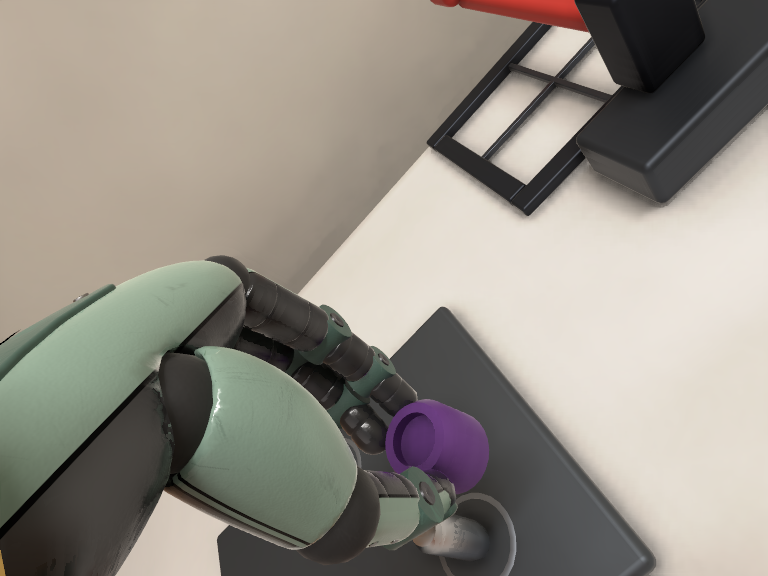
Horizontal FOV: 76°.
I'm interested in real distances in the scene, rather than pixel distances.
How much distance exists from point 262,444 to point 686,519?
0.171 metres

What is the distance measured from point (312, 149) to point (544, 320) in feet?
1.002

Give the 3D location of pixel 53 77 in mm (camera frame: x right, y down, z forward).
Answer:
(-247, -157, 364)

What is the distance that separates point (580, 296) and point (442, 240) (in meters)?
0.109

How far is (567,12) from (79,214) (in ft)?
1.325

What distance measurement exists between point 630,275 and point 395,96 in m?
0.318

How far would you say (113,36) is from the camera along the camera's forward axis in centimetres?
36.4

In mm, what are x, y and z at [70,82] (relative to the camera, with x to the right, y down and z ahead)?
(-237, -156, 370)

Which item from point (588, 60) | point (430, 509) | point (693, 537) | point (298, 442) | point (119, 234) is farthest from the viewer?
point (119, 234)

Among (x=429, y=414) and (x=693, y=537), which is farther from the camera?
(x=693, y=537)

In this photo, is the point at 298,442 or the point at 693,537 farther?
the point at 693,537

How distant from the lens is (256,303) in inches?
4.82

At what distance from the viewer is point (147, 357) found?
0.071 m

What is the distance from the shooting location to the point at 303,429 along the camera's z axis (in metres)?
0.081

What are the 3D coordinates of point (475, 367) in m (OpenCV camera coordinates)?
(0.047, 0.041, 0.251)

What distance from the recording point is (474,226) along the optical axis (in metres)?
0.312

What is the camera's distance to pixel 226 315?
9.6 cm

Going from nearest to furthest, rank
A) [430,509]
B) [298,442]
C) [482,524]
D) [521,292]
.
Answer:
[298,442] < [430,509] < [482,524] < [521,292]

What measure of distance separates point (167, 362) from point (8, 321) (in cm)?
48.6

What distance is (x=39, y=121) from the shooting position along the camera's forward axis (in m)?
0.375

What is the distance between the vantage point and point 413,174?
0.384 m

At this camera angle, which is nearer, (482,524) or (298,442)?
(298,442)

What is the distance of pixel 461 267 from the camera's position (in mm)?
303
